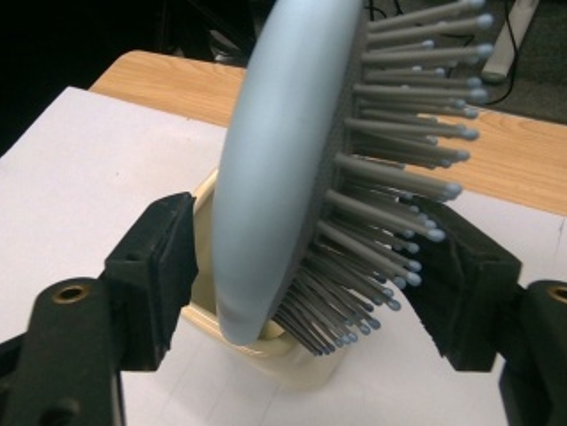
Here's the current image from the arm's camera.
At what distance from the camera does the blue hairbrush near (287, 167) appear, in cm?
~7.0 centimetres

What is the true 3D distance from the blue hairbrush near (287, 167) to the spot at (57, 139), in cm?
~43.1 centimetres

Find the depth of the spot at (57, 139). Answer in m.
~0.413 metres

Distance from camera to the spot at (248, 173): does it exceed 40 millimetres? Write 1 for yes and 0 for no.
1

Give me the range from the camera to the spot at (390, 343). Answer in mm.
~237 millimetres

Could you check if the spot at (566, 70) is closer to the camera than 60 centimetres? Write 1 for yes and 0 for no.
0

